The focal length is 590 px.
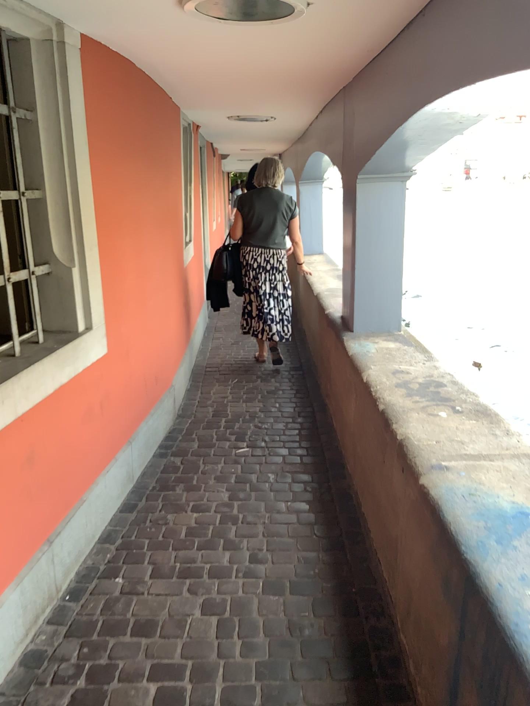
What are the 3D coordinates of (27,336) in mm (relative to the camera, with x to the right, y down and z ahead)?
(-830, -31, 2074)

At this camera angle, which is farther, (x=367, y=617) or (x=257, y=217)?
(x=257, y=217)

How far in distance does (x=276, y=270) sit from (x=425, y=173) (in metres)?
1.82

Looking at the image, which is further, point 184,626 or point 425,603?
point 184,626

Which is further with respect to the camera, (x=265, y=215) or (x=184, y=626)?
(x=265, y=215)

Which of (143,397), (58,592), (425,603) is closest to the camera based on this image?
(425,603)

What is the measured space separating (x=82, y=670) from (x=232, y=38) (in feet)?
7.41

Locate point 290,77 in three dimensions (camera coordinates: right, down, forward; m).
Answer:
(0.13, -1.32, 2.92)

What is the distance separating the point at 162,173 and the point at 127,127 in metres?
0.64

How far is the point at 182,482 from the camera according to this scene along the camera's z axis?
9.58ft

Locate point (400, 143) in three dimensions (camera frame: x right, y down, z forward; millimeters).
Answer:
(581, -860, 2514)

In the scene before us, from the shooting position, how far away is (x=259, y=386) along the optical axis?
14.0 ft

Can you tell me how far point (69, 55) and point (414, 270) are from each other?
6.40 feet

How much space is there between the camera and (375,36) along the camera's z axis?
2.18 m

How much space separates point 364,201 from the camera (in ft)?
10.4

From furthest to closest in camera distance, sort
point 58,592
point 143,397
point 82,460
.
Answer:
point 143,397 → point 82,460 → point 58,592

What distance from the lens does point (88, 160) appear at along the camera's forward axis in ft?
7.50

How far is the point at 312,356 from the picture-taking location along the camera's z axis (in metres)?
4.63

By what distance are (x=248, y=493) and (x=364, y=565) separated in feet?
2.37

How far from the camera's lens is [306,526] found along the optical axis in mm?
2539

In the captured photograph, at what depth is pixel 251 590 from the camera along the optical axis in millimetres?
2146

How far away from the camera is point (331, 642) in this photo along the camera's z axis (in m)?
1.90

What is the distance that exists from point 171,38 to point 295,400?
2.39 meters
